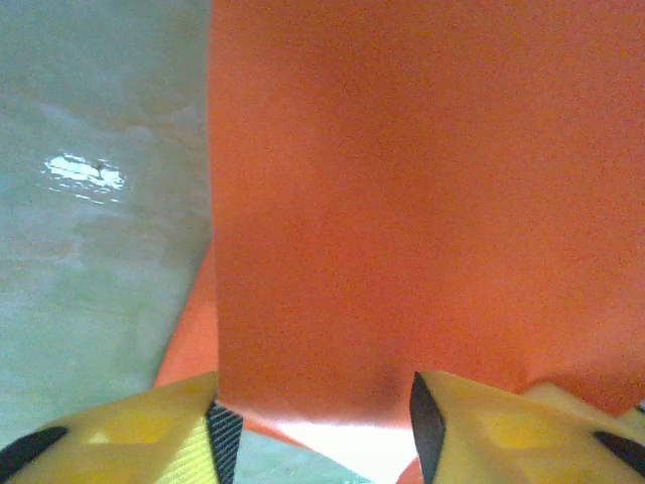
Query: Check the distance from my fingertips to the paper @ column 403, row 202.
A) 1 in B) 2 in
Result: B) 2 in
